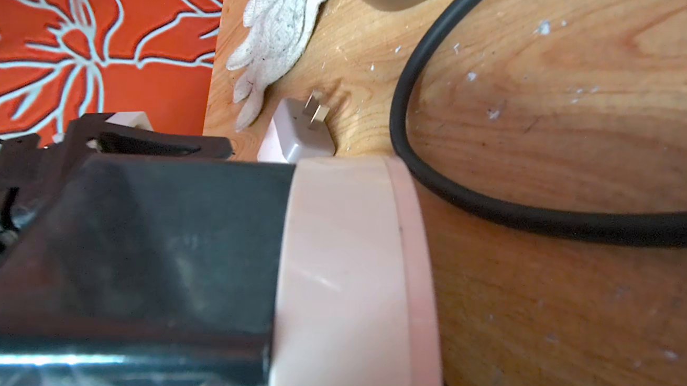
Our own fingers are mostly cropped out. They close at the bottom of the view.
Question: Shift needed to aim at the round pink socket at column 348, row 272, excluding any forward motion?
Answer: 0.0 inches left, then 1.5 inches up.

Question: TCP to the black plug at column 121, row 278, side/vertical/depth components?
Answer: 2.0 inches left, then 1.4 inches up, then 0.2 inches back.

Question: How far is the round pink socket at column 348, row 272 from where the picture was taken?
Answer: About 2.9 inches.

